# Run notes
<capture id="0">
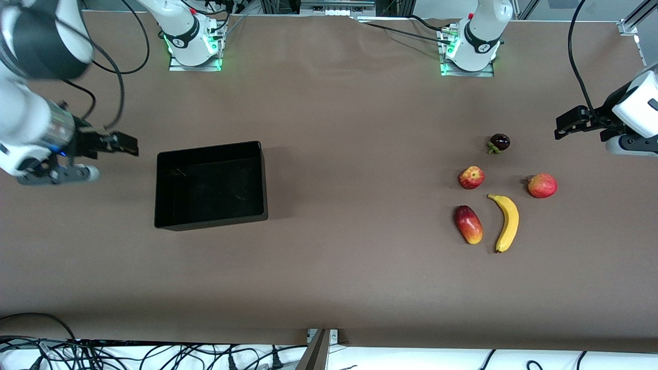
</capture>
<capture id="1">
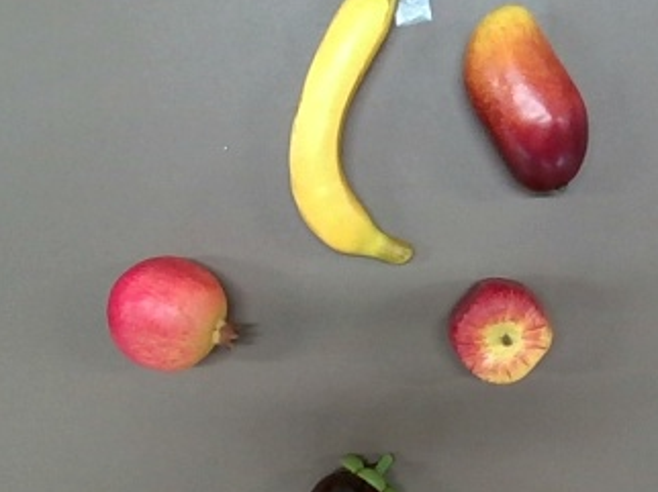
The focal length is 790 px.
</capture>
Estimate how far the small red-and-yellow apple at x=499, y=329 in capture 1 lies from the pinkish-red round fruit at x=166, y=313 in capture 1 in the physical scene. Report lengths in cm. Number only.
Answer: 21.5
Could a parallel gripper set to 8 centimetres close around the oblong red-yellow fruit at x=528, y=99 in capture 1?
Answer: yes
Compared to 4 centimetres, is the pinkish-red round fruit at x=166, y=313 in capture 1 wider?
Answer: yes
